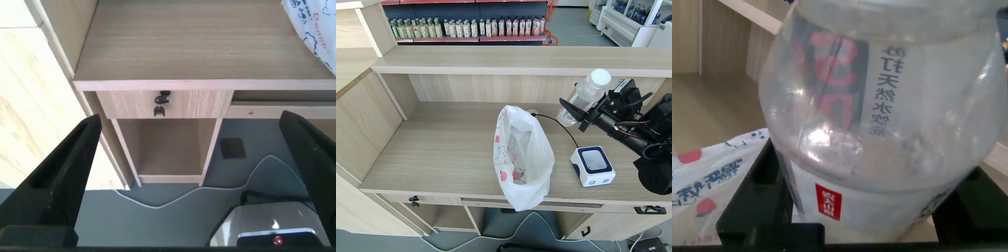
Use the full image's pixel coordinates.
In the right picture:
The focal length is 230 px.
> How far off is the surface at column 735, row 34 from the surface at column 725, row 69 in cm? Tell me briefly.
Roughly 11.2 cm in a straight line.
> How far away from the viewer does the surface at column 674, row 227 sit in cm? Tell me briefly.
It's 29.3 cm away.
> Calculate the distance from the surface at column 676, row 194 to the surface at column 674, row 227. Report lengths in cm. Tell me briefly.
Around 6.5 cm.
> How much is the distance from the surface at column 711, row 107 to the surface at column 691, row 228 in cm? Tell me briefly.
The distance is about 35.8 cm.
> closer to camera: the surface at column 676, row 194 or the surface at column 735, row 34? Tell me briefly.
The nearer one is the surface at column 676, row 194.
